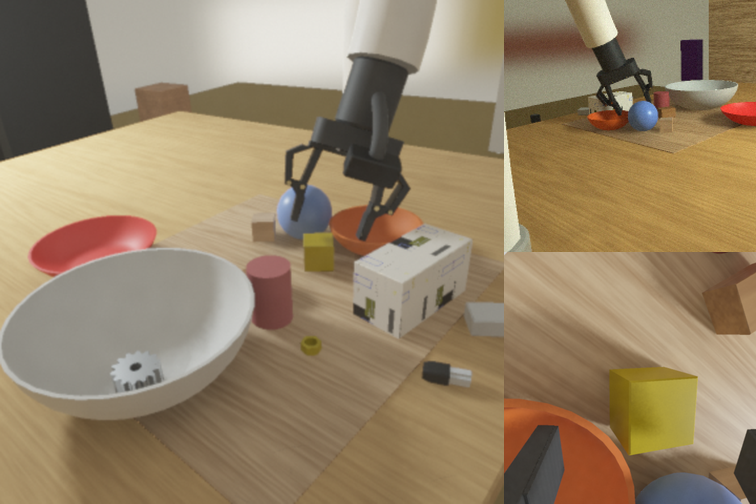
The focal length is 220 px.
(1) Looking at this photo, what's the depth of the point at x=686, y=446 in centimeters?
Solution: About 14.3 centimetres from the camera.
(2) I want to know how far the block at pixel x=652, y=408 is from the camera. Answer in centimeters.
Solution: The depth is 9.2 centimetres.
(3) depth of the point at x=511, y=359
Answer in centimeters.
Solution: The depth is 10.0 centimetres.
